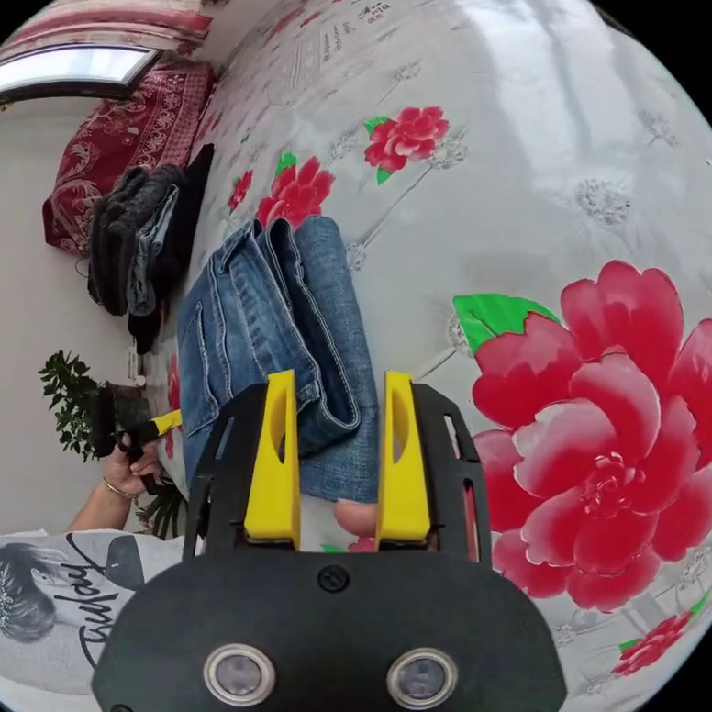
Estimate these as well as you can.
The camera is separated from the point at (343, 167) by 230 millimeters.
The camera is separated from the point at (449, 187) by 163 millimeters.
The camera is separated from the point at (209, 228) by 468 millimeters.
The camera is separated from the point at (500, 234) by 142 millimeters.
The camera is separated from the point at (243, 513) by 56 millimeters.
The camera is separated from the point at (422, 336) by 174 millimeters.
